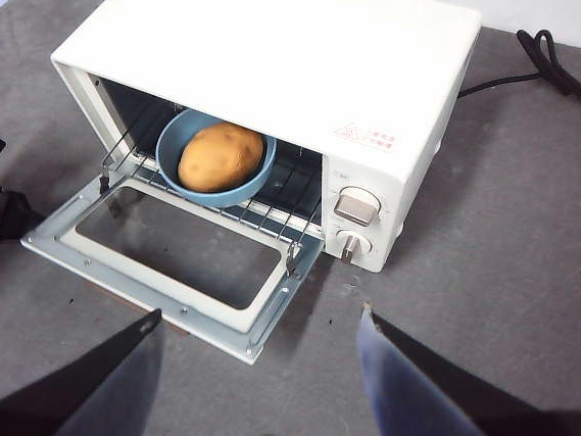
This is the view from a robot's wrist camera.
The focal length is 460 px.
how much do we shift the wrist sideways to center the fingers on the oven
In cm, please. Positive means right. -> 1.1
What about the blue bowl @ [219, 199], within 13 cm of the jaw tips? -> No
How far forward is the knobs, measured from the fingertips along where the gripper points (cm)? -> 25.2
Say whether the arm needs to shift left or right to align with the knobs. -> right
